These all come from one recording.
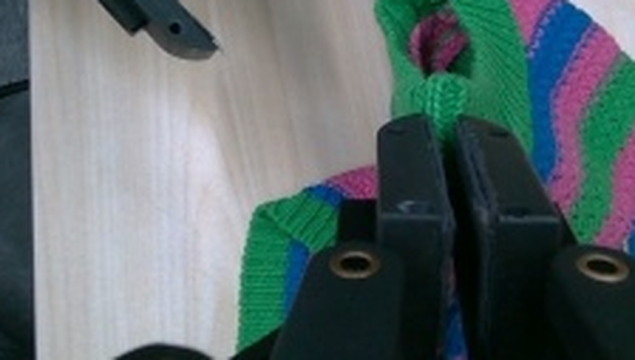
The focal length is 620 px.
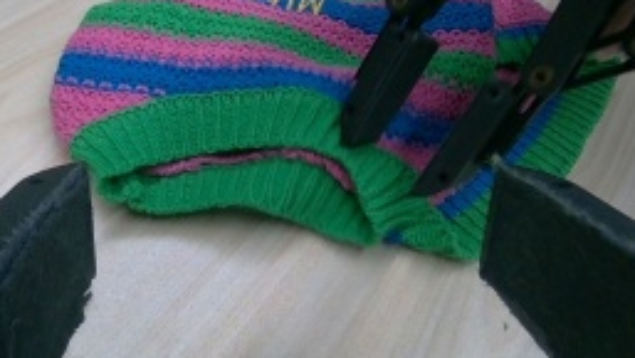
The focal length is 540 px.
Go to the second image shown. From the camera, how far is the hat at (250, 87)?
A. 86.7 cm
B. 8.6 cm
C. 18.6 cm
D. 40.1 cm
C. 18.6 cm

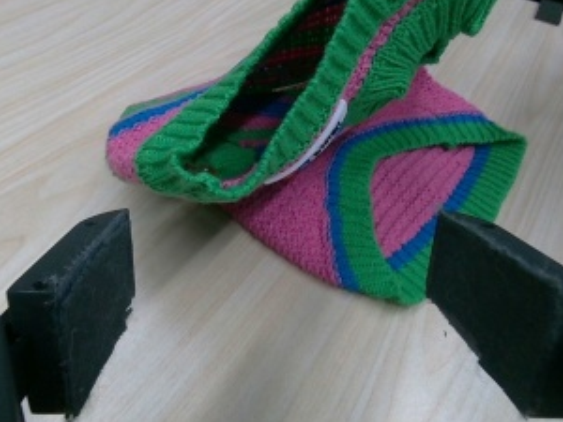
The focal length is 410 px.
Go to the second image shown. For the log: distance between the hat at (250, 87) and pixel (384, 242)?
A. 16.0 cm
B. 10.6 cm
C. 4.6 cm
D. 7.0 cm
D. 7.0 cm

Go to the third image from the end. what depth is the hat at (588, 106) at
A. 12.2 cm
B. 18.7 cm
B. 18.7 cm

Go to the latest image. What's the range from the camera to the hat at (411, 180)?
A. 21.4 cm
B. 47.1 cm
A. 21.4 cm

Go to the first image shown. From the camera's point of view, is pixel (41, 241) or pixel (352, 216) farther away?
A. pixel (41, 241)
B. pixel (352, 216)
A. pixel (41, 241)

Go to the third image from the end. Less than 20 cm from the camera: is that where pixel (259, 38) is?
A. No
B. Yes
A. No

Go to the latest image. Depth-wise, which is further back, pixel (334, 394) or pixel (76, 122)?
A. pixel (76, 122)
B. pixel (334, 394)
A. pixel (76, 122)

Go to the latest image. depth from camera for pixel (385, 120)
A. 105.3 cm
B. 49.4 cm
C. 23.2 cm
C. 23.2 cm

